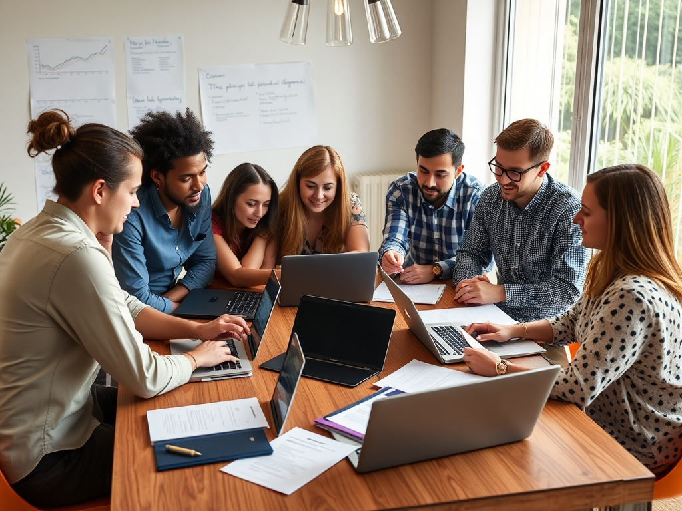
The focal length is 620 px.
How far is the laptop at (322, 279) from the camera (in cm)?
206.2
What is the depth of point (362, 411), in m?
1.372
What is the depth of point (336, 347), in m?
1.657
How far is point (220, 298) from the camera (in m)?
2.107
